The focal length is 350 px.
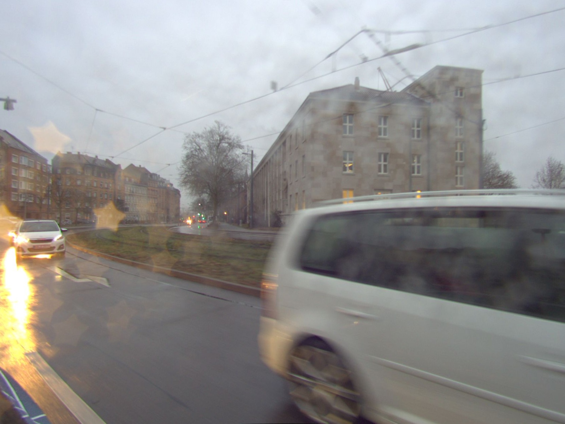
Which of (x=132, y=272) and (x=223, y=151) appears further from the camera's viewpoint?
(x=223, y=151)

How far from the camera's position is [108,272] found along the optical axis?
379 inches

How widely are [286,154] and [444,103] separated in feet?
140

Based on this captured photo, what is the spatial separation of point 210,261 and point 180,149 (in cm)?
4812

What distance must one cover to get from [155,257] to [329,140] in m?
23.7

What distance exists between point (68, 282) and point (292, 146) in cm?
3433

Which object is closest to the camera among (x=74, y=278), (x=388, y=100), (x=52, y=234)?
(x=388, y=100)

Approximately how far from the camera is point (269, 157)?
59055mm

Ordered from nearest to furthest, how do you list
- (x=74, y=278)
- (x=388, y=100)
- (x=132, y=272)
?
(x=388, y=100)
(x=74, y=278)
(x=132, y=272)

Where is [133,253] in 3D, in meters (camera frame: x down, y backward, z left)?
(1.59, -14.04, 5.88)

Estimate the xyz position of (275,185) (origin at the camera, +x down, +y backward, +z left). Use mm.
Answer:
(-3984, -54259, 1108)

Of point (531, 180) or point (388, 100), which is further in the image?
point (388, 100)

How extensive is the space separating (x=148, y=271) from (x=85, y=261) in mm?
4017

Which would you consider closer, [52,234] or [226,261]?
[226,261]

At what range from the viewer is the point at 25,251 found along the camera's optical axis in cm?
1356

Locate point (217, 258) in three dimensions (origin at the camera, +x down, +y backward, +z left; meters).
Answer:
(1.54, -12.07, 2.22)

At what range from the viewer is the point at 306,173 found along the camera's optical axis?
34.6 metres

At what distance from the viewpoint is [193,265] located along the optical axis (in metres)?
10.1

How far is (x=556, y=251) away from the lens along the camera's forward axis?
1.66 meters

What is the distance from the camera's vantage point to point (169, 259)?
11741 millimetres

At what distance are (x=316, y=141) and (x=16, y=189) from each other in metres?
76.3

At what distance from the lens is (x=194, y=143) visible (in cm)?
5976

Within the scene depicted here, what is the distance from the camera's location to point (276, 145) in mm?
51409
